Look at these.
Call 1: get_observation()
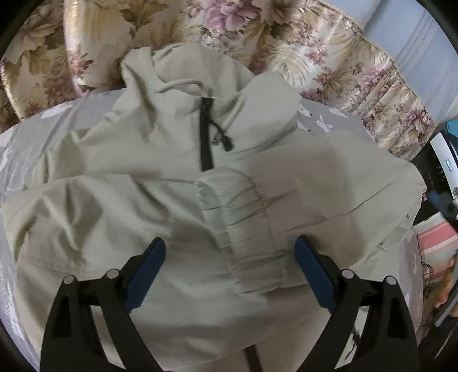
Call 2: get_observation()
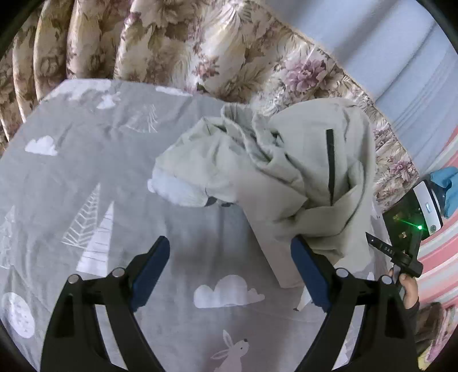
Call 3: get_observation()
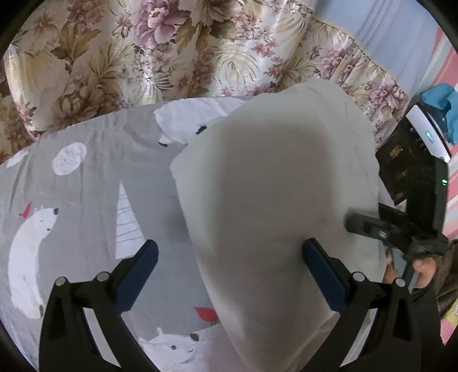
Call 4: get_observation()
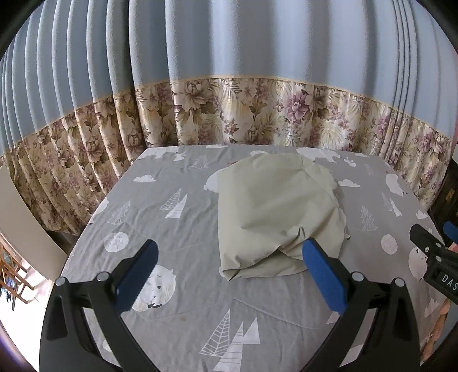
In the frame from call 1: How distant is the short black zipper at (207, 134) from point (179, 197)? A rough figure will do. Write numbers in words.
seven centimetres
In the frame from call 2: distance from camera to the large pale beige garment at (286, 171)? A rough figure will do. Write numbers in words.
twelve centimetres
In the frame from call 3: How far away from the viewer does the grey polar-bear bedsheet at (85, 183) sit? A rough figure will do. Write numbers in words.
fifteen centimetres
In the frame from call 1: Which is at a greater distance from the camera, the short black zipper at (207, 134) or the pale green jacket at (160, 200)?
the short black zipper
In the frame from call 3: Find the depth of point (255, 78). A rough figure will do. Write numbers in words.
thirty-six centimetres
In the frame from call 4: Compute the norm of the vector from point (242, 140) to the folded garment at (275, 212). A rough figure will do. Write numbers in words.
forty-three centimetres
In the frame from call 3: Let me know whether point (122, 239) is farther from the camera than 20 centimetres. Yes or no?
no
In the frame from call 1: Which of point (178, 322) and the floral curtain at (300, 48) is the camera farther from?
the floral curtain at (300, 48)
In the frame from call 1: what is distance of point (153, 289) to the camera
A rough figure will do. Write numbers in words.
eleven centimetres
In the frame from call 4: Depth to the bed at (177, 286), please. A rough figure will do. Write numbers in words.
twenty-four centimetres
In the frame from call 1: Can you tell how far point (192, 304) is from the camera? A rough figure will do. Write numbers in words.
eleven centimetres
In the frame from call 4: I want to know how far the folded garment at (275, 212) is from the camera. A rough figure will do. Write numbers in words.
twenty-six centimetres
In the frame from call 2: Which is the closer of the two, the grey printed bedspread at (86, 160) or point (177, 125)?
the grey printed bedspread at (86, 160)
